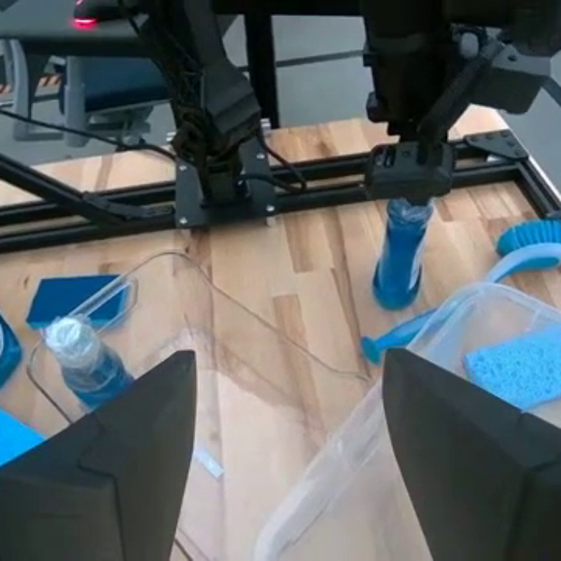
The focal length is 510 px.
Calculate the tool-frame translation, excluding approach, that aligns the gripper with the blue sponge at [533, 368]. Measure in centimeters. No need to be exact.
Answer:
Right by 25 cm; down by 17 cm
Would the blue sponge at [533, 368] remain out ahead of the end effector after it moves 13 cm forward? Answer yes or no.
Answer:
Yes
